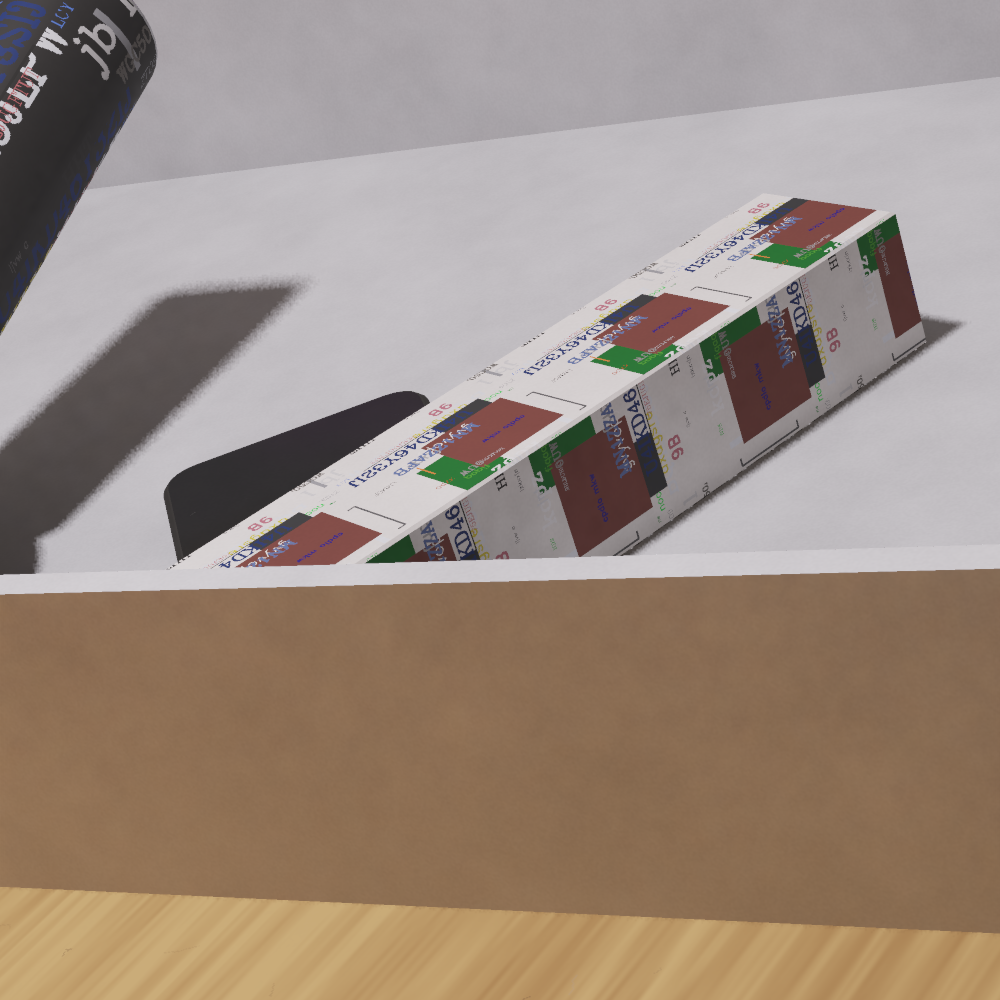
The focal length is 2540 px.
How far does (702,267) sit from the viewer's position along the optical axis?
62.7cm

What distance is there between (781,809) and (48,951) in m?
0.166

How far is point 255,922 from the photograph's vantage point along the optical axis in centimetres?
51.0

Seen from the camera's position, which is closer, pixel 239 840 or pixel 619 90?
pixel 239 840

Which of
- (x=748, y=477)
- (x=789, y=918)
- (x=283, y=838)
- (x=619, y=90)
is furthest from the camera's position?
(x=619, y=90)

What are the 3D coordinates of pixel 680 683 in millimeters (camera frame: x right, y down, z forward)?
(31, 32, 440)

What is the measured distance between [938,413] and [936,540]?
59mm

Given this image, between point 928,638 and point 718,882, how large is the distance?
0.074 meters

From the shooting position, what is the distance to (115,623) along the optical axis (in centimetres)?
49.0

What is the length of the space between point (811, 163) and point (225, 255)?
0.668ft

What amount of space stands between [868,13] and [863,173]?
0.070 metres

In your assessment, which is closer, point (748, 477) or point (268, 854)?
point (268, 854)

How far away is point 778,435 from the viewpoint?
61.3 cm

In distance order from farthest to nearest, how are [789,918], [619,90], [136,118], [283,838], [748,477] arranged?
1. [136,118]
2. [619,90]
3. [748,477]
4. [283,838]
5. [789,918]

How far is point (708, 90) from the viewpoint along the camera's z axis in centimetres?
82.8

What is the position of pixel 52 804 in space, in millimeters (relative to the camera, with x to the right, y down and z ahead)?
(-93, 63, 527)

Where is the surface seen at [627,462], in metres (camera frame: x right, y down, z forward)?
(0.029, -0.009, 0.585)

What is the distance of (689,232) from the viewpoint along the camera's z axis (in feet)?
2.455

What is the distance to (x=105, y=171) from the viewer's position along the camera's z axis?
949mm

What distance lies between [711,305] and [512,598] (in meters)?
0.179

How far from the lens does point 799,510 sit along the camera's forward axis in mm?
584

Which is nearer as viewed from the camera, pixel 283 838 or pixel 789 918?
pixel 789 918

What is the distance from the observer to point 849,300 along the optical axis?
0.619m
